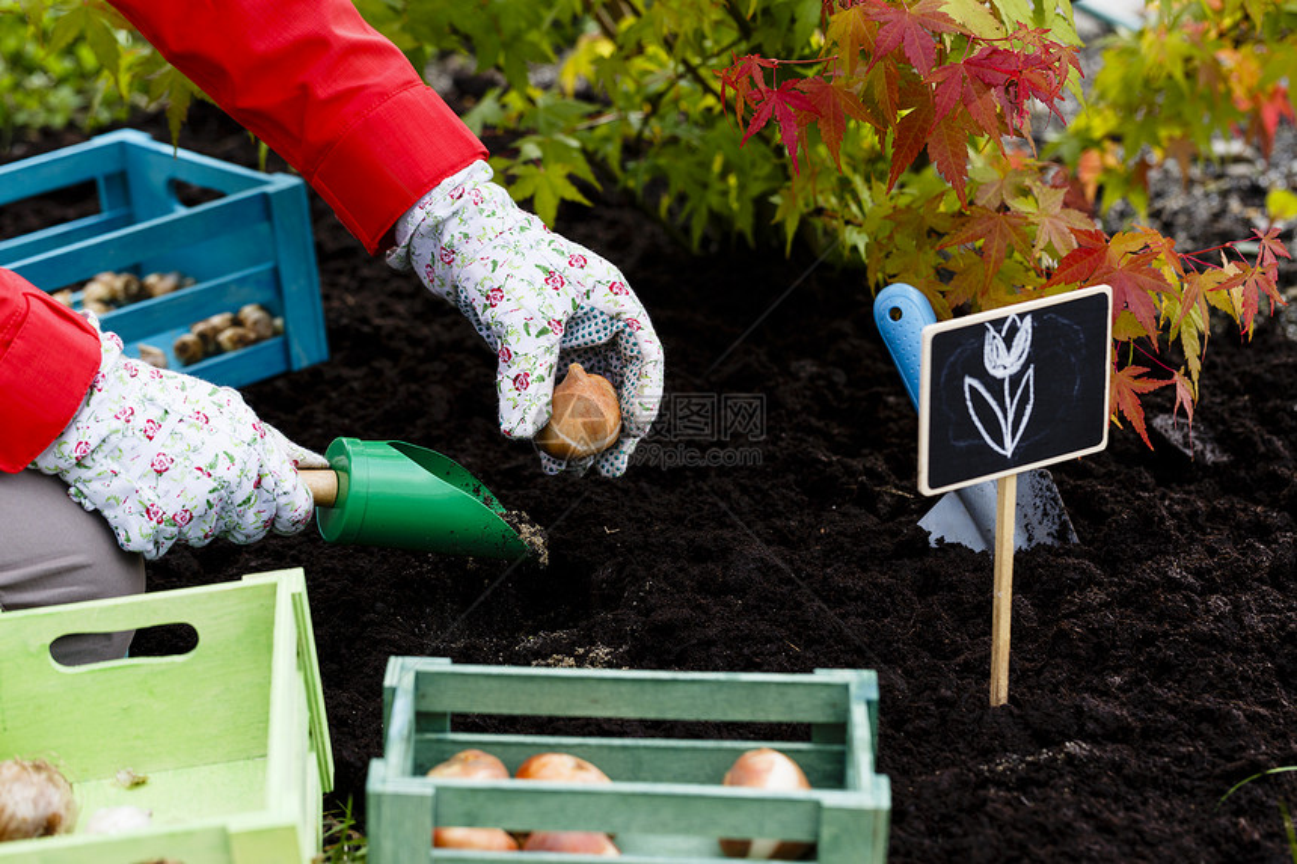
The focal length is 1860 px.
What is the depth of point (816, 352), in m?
1.495
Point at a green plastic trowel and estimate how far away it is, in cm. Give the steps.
Position in the image: (406, 501)
Opposite edges: (303, 471), (533, 549)
Size in the image = sqrt((533 - 303)^2 + (549 - 471)^2) = 243 px
Real size ≈ 14.7 cm
Depth = focal length * real size / size in the image = 1860 * 14.7 / 243 = 112.5 cm
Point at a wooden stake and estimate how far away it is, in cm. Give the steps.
Position in the image: (1003, 588)
Opposite edges: (997, 706), (1012, 474)
Size in the image = sqrt((1012 - 997)^2 + (706 - 474)^2) = 232 px
Real size ≈ 12.4 cm
Depth = focal length * real size / size in the image = 1860 * 12.4 / 232 = 99.4 cm
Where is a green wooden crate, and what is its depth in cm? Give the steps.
Position in the image: (638, 771)
Opposite edges: (371, 762), (887, 780)
Size in the image = sqrt((887 - 371)^2 + (780 - 762)^2) = 516 px
Real size ≈ 23.9 cm
Depth = focal length * real size / size in the image = 1860 * 23.9 / 516 = 86.2 cm
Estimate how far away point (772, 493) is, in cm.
127.2
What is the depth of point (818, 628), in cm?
110.1
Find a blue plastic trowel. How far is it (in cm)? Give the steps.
Position in the image: (967, 499)
Opposite edges: (879, 291), (1024, 548)
Size in the image = sqrt((1024 - 879)^2 + (548 - 291)^2) = 295 px
Real size ≈ 18.9 cm
Depth = focal length * real size / size in the image = 1860 * 18.9 / 295 = 119.2 cm
